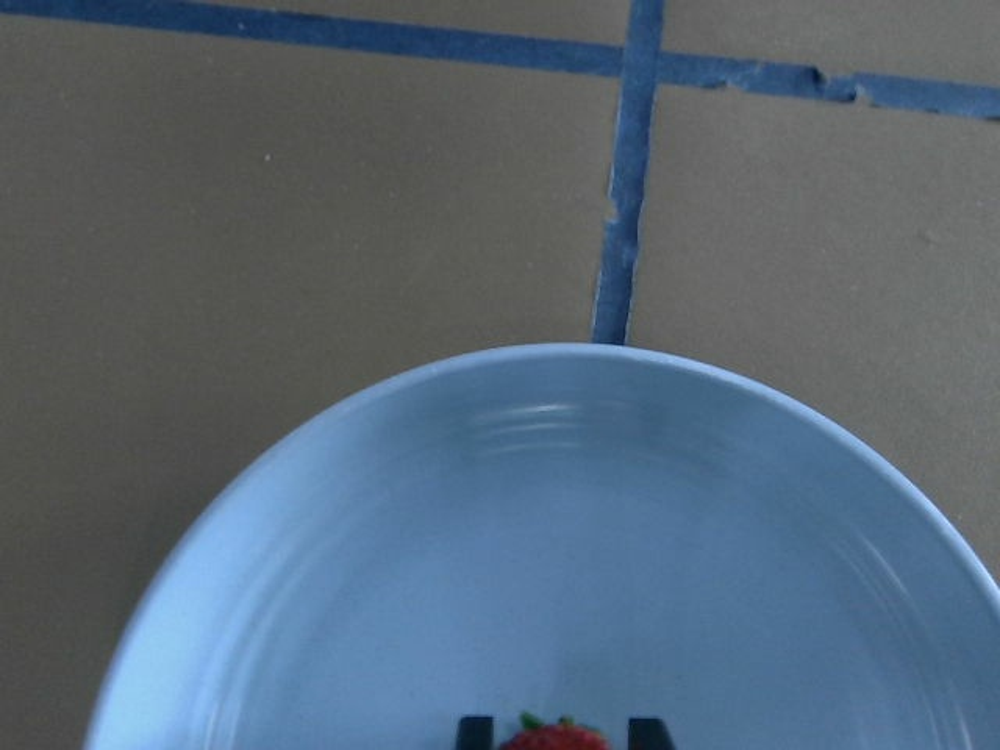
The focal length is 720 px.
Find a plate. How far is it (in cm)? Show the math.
Location: (392, 547)
Endpoints: (177, 547), (969, 547)
Apparent size = 969 - 177 = 792 px
Physical size ≈ 18.0 cm
Distance = focal length · physical size / apparent size = 720 · 18.0 / 792 = 16.4 cm
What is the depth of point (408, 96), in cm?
19.8
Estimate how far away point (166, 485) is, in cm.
18.3
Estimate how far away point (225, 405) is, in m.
0.185
